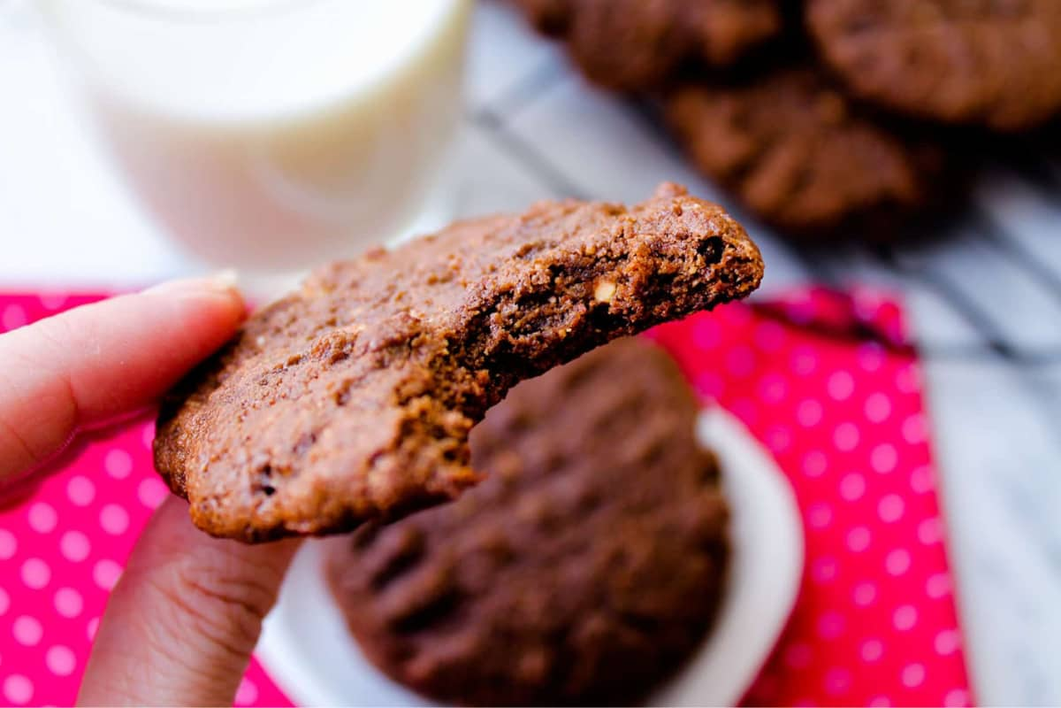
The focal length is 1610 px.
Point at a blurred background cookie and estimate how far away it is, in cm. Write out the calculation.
Pixel: (801, 150)
Opposite edges: (665, 111), (930, 191)
Span in pixels = √((930 - 665)² + (191 - 111)²) = 277 px
True span ≈ 6.0 cm
Distance from the camera = focal length · true span / span in pixels = 1610 · 6.0 / 277 = 34.9 cm
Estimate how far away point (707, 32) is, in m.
0.339
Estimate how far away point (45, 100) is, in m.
0.382
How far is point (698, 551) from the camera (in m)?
0.287
